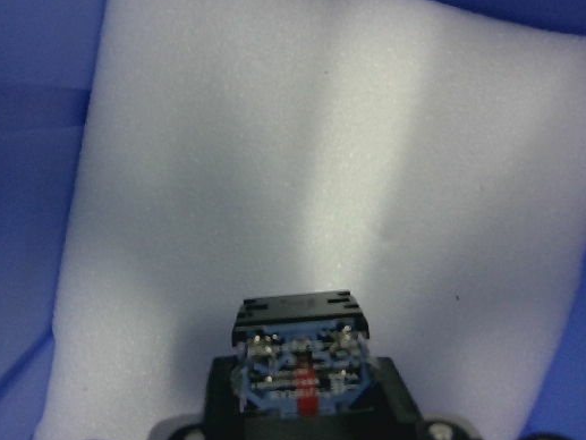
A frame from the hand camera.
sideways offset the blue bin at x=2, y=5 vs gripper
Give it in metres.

0.064 left

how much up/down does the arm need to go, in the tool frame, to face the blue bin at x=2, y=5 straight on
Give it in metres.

0.103 up

